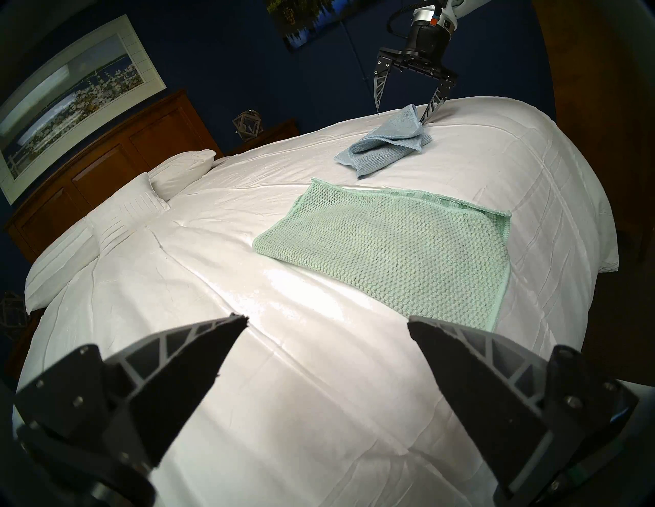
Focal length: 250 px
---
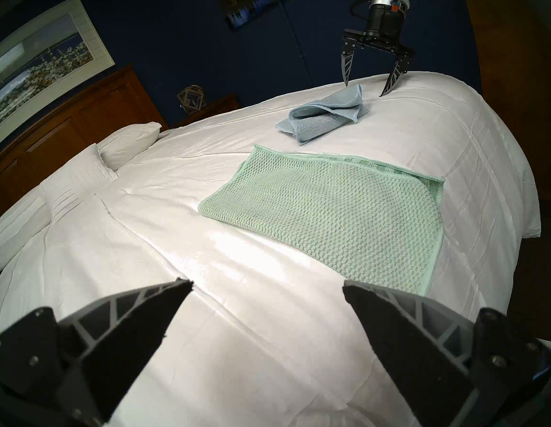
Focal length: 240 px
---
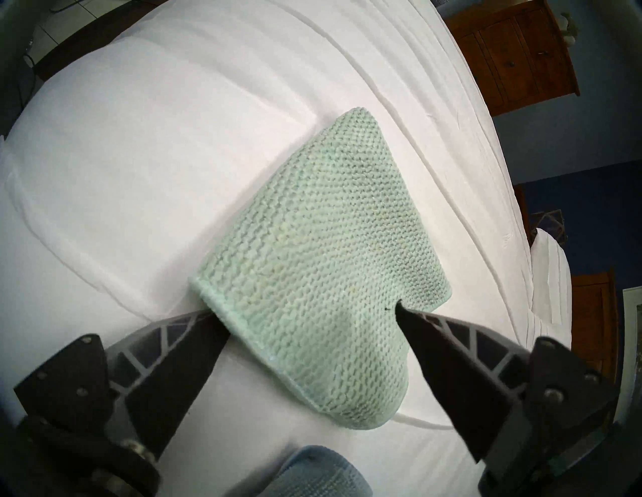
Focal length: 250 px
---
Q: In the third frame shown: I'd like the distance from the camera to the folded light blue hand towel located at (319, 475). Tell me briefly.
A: Estimated at 3.5 inches.
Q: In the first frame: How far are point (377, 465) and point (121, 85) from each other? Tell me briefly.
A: I get 93.5 inches.
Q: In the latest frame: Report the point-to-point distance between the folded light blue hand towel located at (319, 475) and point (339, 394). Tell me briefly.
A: About 1.4 inches, straight-line.
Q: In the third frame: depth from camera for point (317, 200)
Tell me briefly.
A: Estimated at 5.0 inches.
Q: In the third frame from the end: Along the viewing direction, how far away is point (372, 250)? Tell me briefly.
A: The depth is 9.4 inches.
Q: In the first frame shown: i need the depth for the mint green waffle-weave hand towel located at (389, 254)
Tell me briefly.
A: About 9.0 inches.
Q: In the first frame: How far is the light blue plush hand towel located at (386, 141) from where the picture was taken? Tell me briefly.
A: Close to 14.7 inches.
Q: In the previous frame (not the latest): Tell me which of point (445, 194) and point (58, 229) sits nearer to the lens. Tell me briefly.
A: That would be point (445, 194).
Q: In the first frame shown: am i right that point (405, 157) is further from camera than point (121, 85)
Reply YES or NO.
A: NO.
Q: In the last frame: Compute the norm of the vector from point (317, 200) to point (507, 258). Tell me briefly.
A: Approximately 22.0 inches.
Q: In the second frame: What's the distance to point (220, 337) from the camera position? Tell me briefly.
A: I'd estimate 6.7 inches.
